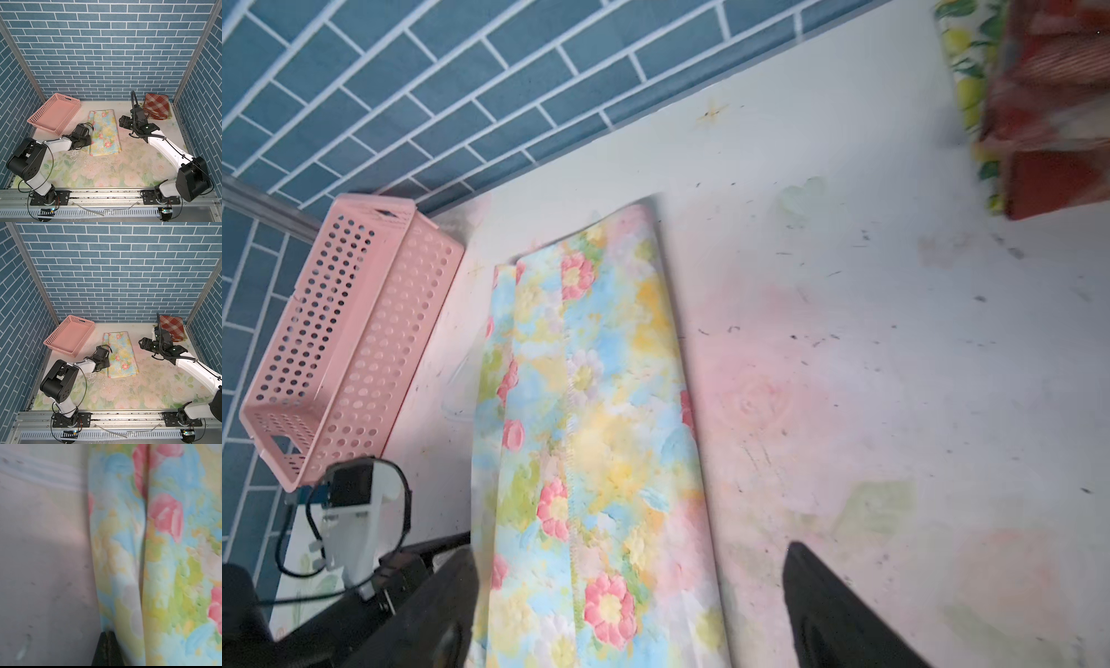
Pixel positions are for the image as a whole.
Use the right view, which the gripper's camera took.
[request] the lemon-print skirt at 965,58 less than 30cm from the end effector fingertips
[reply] No.
